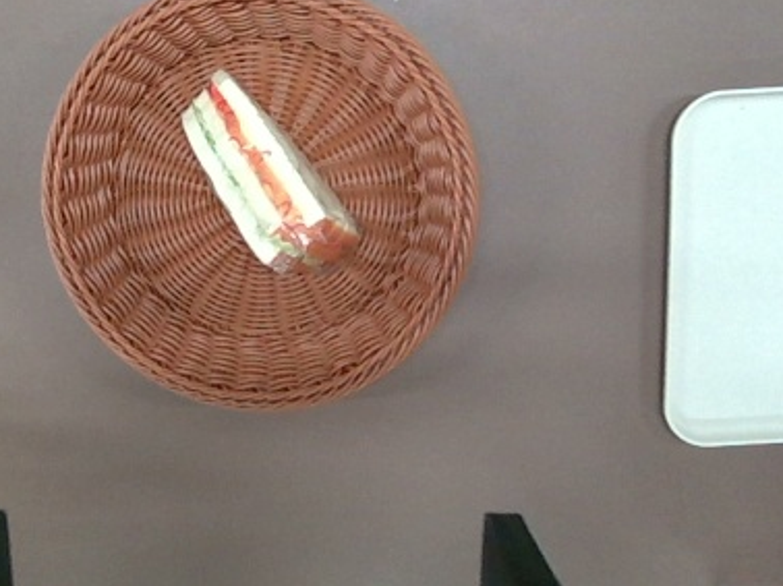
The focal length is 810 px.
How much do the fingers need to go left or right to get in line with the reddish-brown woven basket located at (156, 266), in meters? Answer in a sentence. The horizontal offset in the image from the tool tip to the reddish-brown woven basket located at (156, 266) is 0.100 m left.
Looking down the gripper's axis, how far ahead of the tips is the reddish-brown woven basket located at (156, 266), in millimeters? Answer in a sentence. For the fingertips to be even with the reddish-brown woven basket located at (156, 266), the arm must advance 433 mm.
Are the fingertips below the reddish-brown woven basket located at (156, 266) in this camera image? Yes.
